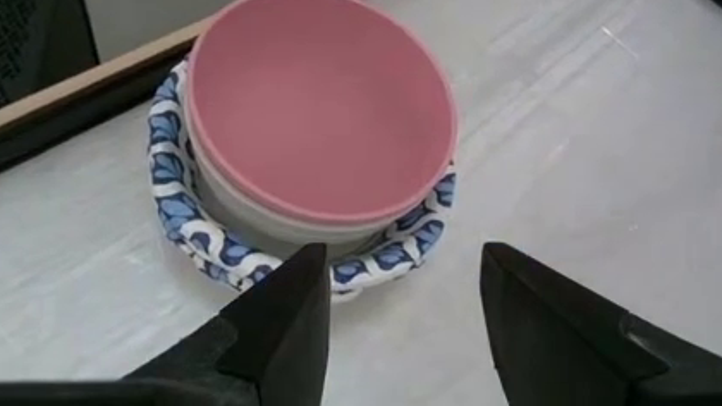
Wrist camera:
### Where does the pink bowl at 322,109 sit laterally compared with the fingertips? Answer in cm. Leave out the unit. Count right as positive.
-3.0

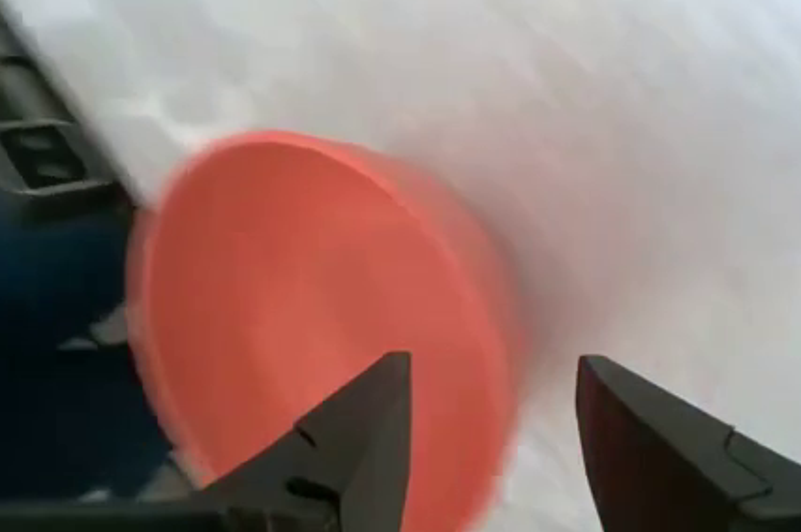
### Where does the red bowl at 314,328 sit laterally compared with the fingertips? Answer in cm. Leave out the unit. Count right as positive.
-6.2

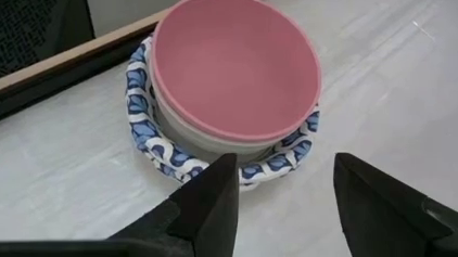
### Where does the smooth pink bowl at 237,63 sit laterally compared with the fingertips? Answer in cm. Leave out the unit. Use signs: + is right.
-2.7

